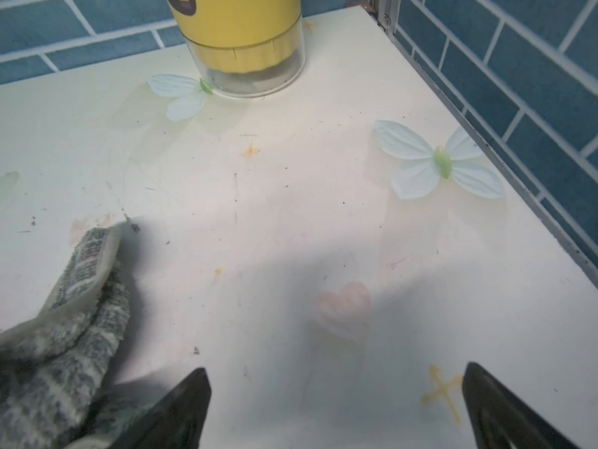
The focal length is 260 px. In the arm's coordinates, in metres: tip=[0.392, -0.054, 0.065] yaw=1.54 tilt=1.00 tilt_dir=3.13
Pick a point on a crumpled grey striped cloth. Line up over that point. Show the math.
Crumpled grey striped cloth: pixel (41, 348)
Going straight down, the gripper lands at: (330, 378)
Offset right in the picture ≈ -0.137 m
Offset up in the picture ≈ 0.009 m
Picture right, in the arm's axes = (cos(yaw), sin(yaw)) = (cos(1.54), sin(1.54)) = (0.031, 1.000)
Picture up, in the arm's axes = (-sin(yaw), cos(yaw)) = (-1.000, 0.031)
Move = offset right · picture right + offset up · picture up = -0.137 · (0.031, 1.000) + 0.009 · (-1.000, 0.031) = (-0.013, -0.137) m
Goal = tip + move = (0.392, -0.054) + (-0.013, -0.137) = (0.379, -0.191) m
Distance to move = √((-0.013)² + (-0.137)²) = 0.138 m
Lined up to begin with (within 0.02 m)? 0.138 ≥ 0.02, so no
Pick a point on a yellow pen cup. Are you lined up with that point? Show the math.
Yellow pen cup: pixel (242, 39)
Going straight down, the gripper lands at: (330, 378)
Offset right in the picture ≈ -0.068 m
Offset up in the picture ≈ 0.216 m
Picture right, in the arm's axes = (cos(yaw), sin(yaw)) = (cos(1.54), sin(1.54)) = (0.031, 1.000)
Picture up, in the arm's axes = (-sin(yaw), cos(yaw)) = (-1.000, 0.031)
Move = offset right · picture right + offset up · picture up = -0.068 · (0.031, 1.000) + 0.216 · (-1.000, 0.031) = (-0.218, -0.061) m
Goal = tip + move = (0.392, -0.054) + (-0.218, -0.061) = (0.174, -0.115) m
Distance to move = √((-0.218)² + (-0.061)²) = 0.226 m
Lined up (within 0.02 m)? 0.226 ≥ 0.02, so no
